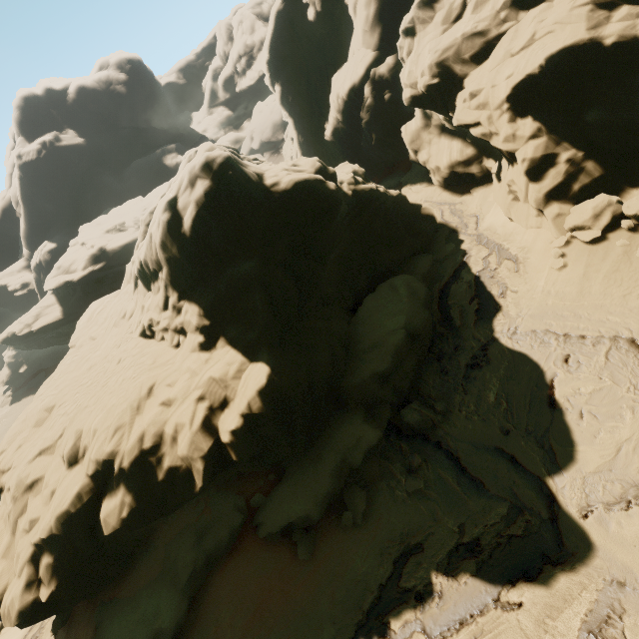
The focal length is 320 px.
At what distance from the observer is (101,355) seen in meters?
17.9

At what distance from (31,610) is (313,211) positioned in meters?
17.7

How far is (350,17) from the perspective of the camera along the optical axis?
28.6m

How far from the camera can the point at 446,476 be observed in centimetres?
1009

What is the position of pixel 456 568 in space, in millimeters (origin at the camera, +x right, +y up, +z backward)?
(3629, -6585, -8445)

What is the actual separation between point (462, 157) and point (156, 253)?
808 inches

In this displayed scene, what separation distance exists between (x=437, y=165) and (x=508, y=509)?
22855 millimetres

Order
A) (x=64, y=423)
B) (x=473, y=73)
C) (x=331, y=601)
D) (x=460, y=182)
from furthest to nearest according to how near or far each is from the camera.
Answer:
(x=460, y=182) > (x=473, y=73) > (x=64, y=423) > (x=331, y=601)

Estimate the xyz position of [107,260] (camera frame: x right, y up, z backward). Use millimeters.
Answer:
(-28700, 8036, -43219)

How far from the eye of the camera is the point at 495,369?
38.8 feet

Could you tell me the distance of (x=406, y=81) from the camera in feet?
60.8

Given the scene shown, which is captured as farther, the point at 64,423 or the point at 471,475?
the point at 64,423

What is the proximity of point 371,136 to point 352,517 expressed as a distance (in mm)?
31063

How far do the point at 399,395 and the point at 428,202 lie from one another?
64.5ft

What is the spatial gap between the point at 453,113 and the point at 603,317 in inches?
505

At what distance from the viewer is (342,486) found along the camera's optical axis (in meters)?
10.9

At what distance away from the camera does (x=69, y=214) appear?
6694cm

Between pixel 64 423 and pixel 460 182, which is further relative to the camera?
pixel 460 182

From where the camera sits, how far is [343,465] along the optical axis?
37.2 feet

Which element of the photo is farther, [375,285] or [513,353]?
[375,285]

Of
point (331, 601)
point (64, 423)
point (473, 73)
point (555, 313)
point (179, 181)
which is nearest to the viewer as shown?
point (331, 601)

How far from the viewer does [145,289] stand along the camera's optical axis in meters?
16.9

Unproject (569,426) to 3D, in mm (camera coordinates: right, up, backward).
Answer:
(7247, -3110, -9258)
